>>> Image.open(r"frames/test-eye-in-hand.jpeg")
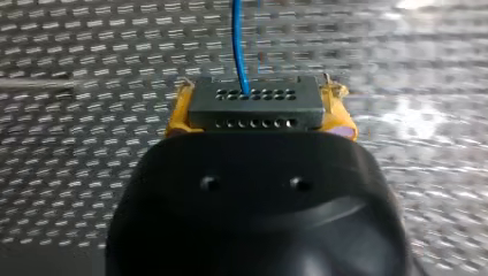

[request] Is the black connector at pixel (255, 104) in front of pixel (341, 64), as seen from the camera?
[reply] Yes.
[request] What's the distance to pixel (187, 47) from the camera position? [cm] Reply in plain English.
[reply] From where the picture was taken, pixel (187, 47) is about 28.4 cm away.
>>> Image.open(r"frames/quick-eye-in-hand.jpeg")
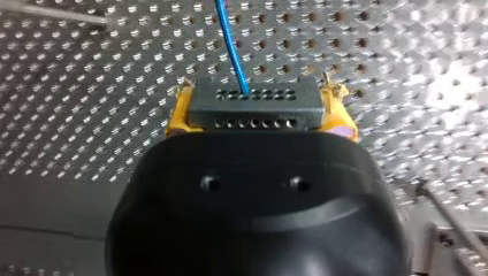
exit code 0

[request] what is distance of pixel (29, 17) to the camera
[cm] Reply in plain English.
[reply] Seen from the camera, pixel (29, 17) lies at a depth of 32.2 cm.
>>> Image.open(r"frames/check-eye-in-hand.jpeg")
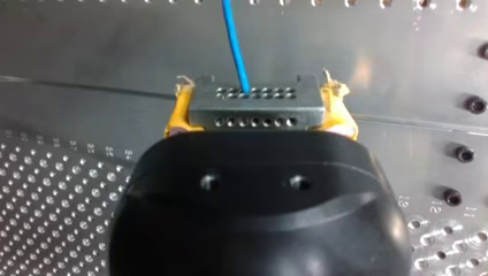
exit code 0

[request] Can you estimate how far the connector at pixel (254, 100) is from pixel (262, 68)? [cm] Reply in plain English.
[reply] The distance from pixel (262, 68) to the connector at pixel (254, 100) is 12.0 cm.
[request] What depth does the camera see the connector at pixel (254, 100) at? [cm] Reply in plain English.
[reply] From the lens, the connector at pixel (254, 100) is about 12.3 cm away.
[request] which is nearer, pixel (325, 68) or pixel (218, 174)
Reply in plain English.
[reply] Out of pixel (325, 68) and pixel (218, 174), closest to the camera is pixel (218, 174).
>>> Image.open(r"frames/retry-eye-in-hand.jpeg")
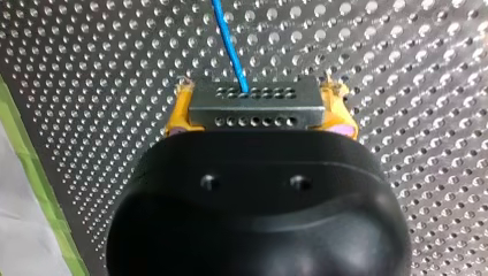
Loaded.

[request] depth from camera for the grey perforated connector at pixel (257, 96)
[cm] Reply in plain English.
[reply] The depth of the grey perforated connector at pixel (257, 96) is 12.5 cm.
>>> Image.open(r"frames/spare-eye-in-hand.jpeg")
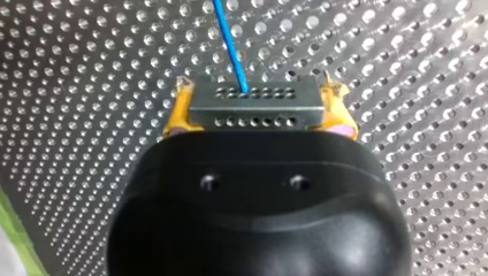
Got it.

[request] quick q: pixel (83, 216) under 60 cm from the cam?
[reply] Yes.
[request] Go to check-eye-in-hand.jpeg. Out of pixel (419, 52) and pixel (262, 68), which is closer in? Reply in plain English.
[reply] Checking pixel (419, 52) against pixel (262, 68), the one with less depth is pixel (419, 52).
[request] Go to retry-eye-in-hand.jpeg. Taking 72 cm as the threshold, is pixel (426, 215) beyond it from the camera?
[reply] No.
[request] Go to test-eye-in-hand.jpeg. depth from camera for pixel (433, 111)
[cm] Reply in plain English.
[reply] Measured from the camera, pixel (433, 111) is 26.9 cm away.
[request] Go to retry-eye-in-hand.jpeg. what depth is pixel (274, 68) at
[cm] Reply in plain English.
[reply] The scene depth at pixel (274, 68) is 32.1 cm.
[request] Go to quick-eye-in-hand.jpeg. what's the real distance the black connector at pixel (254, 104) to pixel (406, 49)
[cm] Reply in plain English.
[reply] Pixel (406, 49) lies at a distance from the black connector at pixel (254, 104) of about 19.5 cm.
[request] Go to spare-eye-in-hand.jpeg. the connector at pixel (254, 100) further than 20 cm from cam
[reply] No.
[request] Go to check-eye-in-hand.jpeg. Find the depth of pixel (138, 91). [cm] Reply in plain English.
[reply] The scene depth at pixel (138, 91) is 27.7 cm.
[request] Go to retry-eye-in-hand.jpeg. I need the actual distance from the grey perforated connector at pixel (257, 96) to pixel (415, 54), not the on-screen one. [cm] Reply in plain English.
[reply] Going straight from the grey perforated connector at pixel (257, 96) to pixel (415, 54) covers 21.1 cm.
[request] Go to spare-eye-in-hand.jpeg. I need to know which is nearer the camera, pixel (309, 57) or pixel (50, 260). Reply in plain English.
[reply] Between pixel (50, 260) and pixel (309, 57), the nearer to the camera turns out to be pixel (309, 57).
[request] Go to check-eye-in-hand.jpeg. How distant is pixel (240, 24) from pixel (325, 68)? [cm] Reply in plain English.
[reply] The distance separating pixel (325, 68) and pixel (240, 24) is roughly 6.4 cm.
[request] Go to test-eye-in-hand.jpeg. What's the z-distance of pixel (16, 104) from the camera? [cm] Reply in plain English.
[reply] Measured from the camera, pixel (16, 104) is 31.2 cm away.
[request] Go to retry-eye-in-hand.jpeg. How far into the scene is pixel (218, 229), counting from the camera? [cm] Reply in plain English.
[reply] The estimated depth of pixel (218, 229) from the camera is 6.8 cm.
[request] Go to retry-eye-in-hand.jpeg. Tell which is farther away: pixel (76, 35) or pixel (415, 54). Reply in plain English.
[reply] Comparing how far pixel (76, 35) and pixel (415, 54) are from the camera, the farther is pixel (76, 35).
